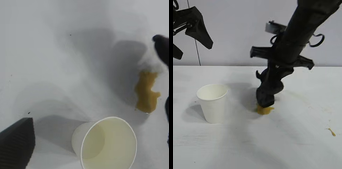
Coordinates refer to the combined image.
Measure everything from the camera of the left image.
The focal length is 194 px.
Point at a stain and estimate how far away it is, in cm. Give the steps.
Location: (146, 94)
Opposite edges: (146, 70), (149, 113)
Apparent span = √((149 − 146)² + (113 − 70)²) = 43 px
Real span ≈ 7.9 cm
Distance from the camera = focal length × real span ÷ apparent span = 194 × 7.9 ÷ 43 = 35.6 cm
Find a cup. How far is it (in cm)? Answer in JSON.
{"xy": [107, 150], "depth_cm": 29.1}
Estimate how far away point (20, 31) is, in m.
0.285
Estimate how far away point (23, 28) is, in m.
0.287
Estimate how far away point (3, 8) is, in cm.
28.0
